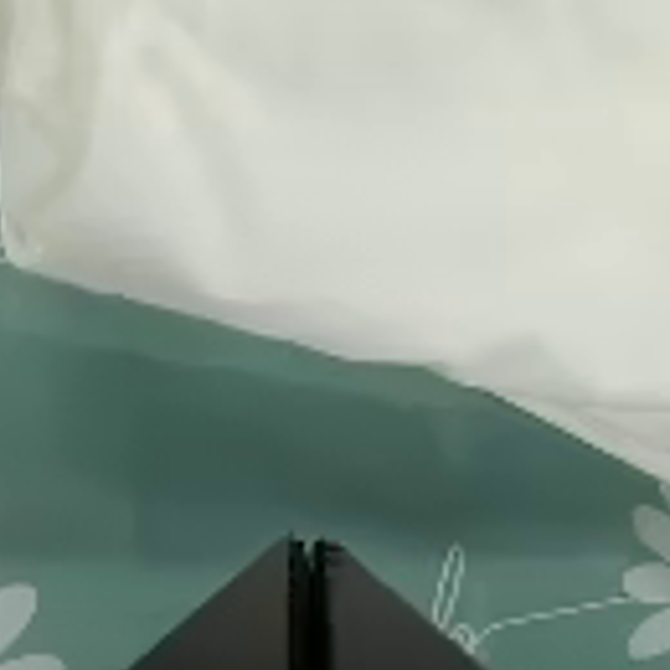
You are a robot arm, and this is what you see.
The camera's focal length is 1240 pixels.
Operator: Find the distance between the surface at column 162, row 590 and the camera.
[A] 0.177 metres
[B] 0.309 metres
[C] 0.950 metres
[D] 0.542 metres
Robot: B
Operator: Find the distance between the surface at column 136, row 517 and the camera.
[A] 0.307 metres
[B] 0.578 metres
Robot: A
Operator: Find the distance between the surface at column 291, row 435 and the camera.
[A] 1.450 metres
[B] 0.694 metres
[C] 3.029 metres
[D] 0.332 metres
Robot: D
